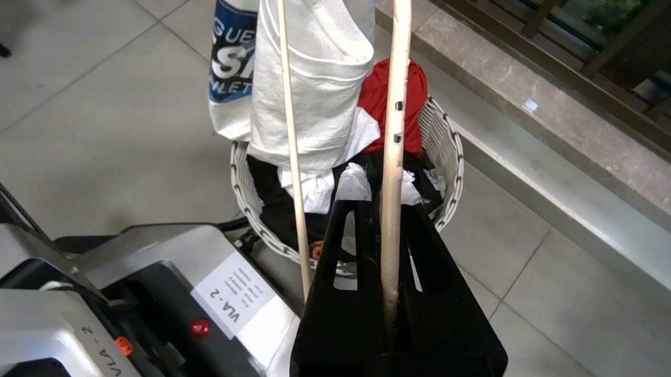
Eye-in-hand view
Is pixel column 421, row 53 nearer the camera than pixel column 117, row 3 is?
yep
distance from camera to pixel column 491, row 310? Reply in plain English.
Maybe 0.828 meters.
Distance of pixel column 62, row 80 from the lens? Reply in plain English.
The camera is 1.016 meters from pixel column 62, row 80.
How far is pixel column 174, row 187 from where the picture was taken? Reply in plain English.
That's 0.921 meters.
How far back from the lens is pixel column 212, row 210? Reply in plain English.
It's 0.902 meters away.
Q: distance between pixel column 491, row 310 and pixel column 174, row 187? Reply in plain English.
0.814 meters
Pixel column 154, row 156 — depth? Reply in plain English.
Its depth is about 0.948 meters.
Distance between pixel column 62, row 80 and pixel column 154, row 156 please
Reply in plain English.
Best guess: 0.364 meters.
